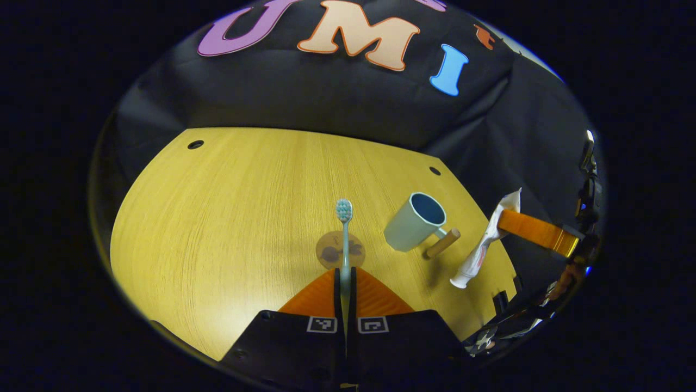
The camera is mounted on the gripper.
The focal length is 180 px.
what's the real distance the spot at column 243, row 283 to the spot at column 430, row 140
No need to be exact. ~31 in.
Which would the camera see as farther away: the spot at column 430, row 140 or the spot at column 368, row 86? The spot at column 430, row 140.
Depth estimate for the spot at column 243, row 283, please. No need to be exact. ~7 in.
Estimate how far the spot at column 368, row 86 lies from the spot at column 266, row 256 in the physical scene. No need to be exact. ~23 in.
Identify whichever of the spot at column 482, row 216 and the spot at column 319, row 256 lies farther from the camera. The spot at column 482, row 216.
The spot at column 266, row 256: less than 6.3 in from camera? Nope.
